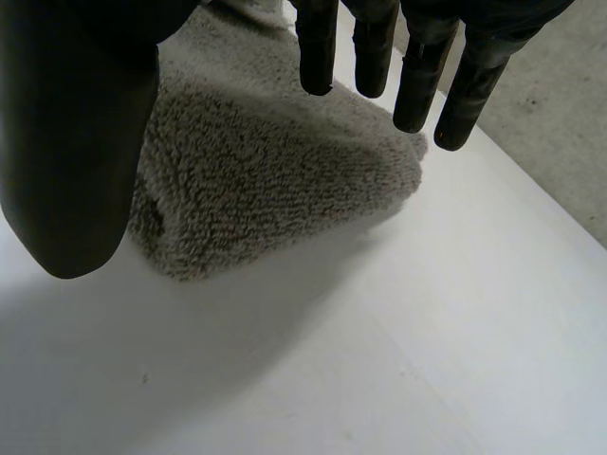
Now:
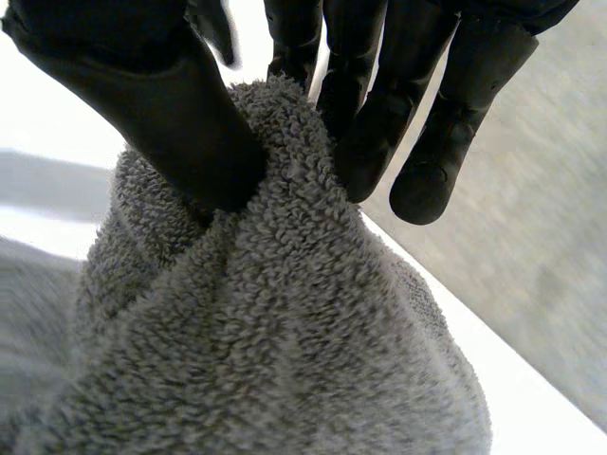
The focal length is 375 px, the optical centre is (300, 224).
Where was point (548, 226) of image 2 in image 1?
out of view
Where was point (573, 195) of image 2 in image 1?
out of view
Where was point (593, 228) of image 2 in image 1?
out of view
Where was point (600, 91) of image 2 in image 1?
out of view
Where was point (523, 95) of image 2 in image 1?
out of view
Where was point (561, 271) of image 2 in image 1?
out of view
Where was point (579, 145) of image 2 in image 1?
out of view
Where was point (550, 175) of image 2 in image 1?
out of view
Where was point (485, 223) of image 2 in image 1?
out of view
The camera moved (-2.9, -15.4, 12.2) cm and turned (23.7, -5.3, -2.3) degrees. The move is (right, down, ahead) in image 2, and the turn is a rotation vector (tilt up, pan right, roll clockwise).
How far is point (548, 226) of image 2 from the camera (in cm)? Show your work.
Same point in image 1: out of view, so can't triangulate
Depth by eye ≈ 53.1 cm
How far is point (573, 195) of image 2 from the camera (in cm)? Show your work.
Same point in image 1: out of view, so can't triangulate
Depth by eye ≈ 51.3 cm
